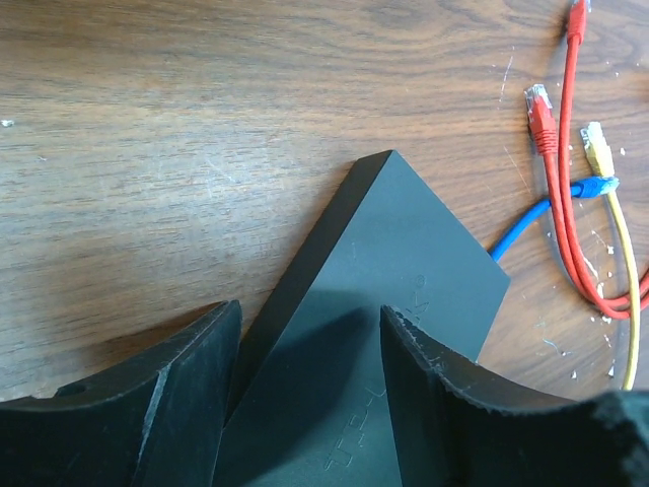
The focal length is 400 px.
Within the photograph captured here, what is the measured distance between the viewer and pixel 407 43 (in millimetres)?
197

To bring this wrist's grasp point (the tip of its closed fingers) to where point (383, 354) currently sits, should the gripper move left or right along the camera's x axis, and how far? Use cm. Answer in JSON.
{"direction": "right", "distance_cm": 2.6}

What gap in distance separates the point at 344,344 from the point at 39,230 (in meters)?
0.108

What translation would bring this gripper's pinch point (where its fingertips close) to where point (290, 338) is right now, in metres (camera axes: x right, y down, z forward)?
(-0.006, 0.008, -0.009)

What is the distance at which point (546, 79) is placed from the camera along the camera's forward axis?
26.1cm

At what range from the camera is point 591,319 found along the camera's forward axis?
29.8 cm

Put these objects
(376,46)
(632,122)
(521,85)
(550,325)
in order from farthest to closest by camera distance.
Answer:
1. (632,122)
2. (550,325)
3. (521,85)
4. (376,46)

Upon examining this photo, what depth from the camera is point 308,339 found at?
143 millimetres

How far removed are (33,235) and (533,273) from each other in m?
0.263

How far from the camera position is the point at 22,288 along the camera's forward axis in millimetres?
118

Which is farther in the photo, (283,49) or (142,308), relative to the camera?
(283,49)

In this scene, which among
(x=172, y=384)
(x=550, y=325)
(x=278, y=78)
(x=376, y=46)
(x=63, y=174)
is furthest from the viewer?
(x=550, y=325)

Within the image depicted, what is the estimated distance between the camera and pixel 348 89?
178 millimetres

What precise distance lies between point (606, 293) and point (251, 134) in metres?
0.305

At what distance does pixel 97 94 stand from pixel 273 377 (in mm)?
110

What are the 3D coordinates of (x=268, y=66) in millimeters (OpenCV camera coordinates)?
(-25, -72, 158)

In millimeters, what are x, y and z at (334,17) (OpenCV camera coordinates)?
(1, -101, 174)

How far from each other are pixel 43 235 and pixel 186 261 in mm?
43

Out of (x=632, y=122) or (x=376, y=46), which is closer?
(x=376, y=46)

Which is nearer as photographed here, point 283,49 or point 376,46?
point 283,49

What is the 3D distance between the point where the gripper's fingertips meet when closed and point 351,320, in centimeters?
1.7

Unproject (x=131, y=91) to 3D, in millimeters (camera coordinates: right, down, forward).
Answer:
(-67, -52, 132)

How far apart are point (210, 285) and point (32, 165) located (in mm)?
66

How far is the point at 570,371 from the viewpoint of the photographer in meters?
0.284

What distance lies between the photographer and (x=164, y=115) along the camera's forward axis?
0.452 ft

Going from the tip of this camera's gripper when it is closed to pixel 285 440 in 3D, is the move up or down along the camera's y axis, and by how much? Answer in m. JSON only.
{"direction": "down", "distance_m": 0.044}

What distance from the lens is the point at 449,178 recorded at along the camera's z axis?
8.42 inches
